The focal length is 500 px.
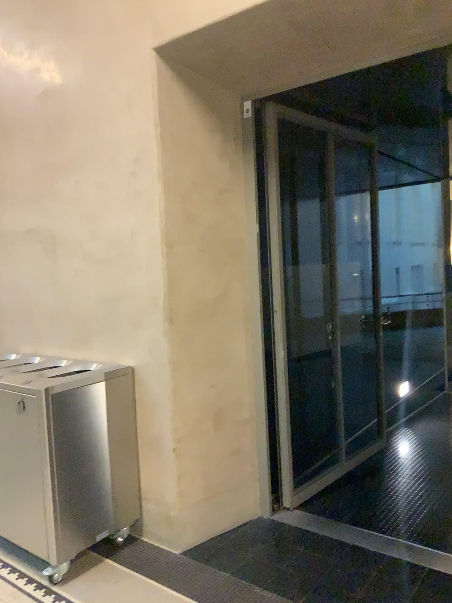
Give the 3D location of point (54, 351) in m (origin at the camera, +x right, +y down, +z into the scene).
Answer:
(-1.12, 0.37, 3.29)

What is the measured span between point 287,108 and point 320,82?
0.80ft

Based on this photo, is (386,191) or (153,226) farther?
(386,191)

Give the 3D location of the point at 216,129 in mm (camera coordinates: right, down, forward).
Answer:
(-48, -948, 2869)

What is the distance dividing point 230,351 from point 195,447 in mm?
583

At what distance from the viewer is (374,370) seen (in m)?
4.12

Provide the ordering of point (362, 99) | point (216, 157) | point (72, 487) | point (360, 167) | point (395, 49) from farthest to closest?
point (360, 167) → point (362, 99) → point (216, 157) → point (72, 487) → point (395, 49)

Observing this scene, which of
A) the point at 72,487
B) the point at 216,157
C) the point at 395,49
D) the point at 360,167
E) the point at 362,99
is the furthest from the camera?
the point at 360,167

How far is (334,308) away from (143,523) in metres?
1.87

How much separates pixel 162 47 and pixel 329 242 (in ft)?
5.45

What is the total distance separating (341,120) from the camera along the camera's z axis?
11.8 ft

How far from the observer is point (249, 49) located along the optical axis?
2.47 m

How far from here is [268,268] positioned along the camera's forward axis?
10.1 ft

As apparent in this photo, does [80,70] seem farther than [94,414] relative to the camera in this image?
Yes

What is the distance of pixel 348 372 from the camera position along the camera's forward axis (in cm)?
384

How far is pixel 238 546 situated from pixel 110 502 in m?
0.75

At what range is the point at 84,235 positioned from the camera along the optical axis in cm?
301

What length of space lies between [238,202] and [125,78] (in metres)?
0.92

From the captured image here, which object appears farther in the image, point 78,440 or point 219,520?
point 219,520

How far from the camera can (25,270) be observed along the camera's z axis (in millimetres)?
3432

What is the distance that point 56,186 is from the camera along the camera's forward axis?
3152mm

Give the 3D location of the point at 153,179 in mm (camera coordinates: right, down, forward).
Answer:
(-377, -607, 2619)

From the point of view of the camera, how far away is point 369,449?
3.98m
